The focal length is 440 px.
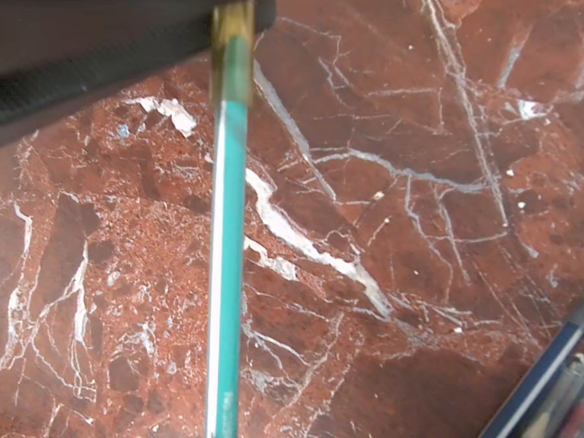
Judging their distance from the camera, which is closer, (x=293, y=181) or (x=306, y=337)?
(x=306, y=337)

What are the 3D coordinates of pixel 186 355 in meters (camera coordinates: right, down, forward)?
(-0.054, 0.064, 0.211)

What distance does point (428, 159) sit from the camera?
0.765 ft

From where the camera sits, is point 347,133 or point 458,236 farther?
point 347,133

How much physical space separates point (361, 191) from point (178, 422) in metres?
0.139

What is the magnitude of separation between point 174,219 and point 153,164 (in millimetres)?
38

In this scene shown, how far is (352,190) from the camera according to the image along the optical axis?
0.762 ft

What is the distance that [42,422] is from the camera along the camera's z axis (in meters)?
0.206

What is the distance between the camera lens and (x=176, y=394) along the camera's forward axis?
0.204 metres

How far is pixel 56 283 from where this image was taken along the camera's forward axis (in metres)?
0.233

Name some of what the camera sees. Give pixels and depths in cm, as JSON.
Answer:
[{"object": "teal pencil", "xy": [226, 254], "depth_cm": 8.7}]

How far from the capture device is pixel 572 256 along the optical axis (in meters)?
0.210

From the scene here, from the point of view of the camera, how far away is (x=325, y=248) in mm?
223

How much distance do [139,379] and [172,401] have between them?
2.1 cm

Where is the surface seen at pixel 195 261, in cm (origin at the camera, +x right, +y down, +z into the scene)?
(-5.3, 2.2, 22.8)

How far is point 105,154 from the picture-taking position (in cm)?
26.1

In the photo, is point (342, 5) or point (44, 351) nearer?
point (44, 351)

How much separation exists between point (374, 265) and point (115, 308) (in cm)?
13.6
